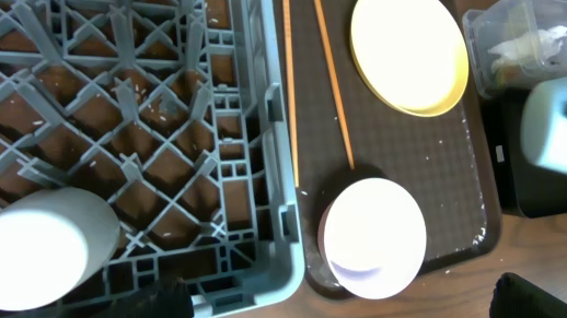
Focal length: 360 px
Alignment to the yellow plate at (x=407, y=45), two components please: lateral and vertical.
right: 9.4 cm, up: 1.1 cm
how much further does the gripper need to advance to be level with the chopstick at (x=335, y=81)
approx. 34.7 cm
If the jaws kept going straight ahead, would they pass within 1 cm of the chopstick at (x=335, y=81)?
nope
Is the tool tip left of the small white cup at (x=53, y=234)?
nope
tcp to the yellow plate at (x=407, y=45) along the approach axis, how far
approx. 42.6 cm
Along the line the hand is pointing, how far ahead of the fingertips does the small white cup at (x=53, y=234) lie?
approx. 9.2 cm
